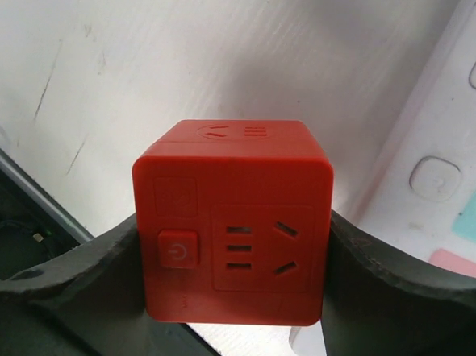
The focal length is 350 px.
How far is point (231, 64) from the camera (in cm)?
17.3
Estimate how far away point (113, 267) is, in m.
0.08
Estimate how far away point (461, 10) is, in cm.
12.0
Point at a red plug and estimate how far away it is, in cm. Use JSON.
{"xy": [232, 178], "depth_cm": 9.5}
